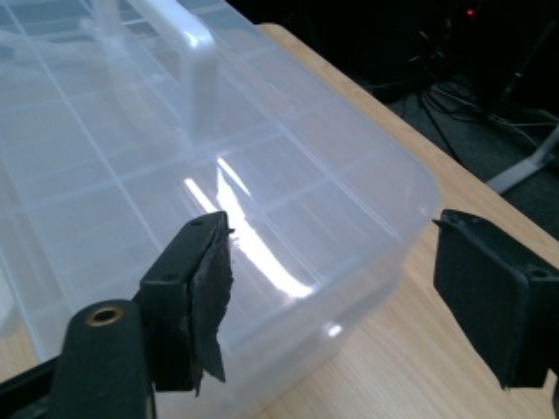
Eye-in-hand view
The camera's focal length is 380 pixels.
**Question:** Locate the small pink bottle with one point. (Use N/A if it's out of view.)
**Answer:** N/A

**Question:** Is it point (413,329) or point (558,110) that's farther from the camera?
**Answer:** point (558,110)

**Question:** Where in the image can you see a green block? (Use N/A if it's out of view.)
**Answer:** N/A

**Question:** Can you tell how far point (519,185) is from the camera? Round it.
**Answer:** approx. 144 centimetres

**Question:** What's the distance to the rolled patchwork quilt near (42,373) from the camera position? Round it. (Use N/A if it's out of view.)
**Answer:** N/A

